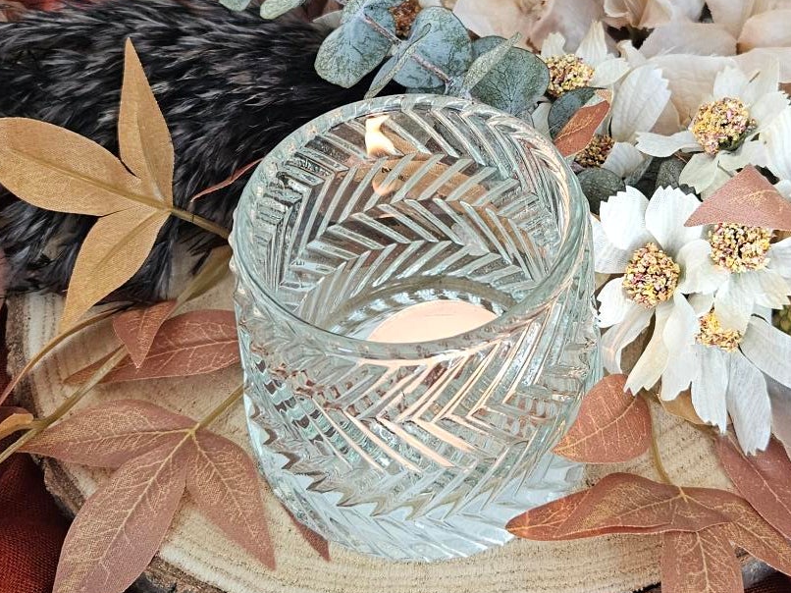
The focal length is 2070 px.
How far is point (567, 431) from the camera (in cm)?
49.2
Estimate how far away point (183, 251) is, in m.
0.556
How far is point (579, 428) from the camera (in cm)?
48.9
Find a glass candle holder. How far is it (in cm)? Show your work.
Pixel: (412, 323)
Endpoints: (412, 95), (412, 559)
Size in the image = 559 - 95 = 464 px
Actual size: about 10.9 cm
Depth = focal length * actual size / size in the image = 2070 * 10.9 / 464 = 48.6 cm
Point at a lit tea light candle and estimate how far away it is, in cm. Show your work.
Pixel: (430, 321)
Endpoints: (369, 331), (491, 311)
Size in the image = sqrt((491 - 369)^2 + (331 - 311)^2) = 124 px
Actual size: about 3.1 cm
Depth = focal length * actual size / size in the image = 2070 * 3.1 / 124 = 51.8 cm
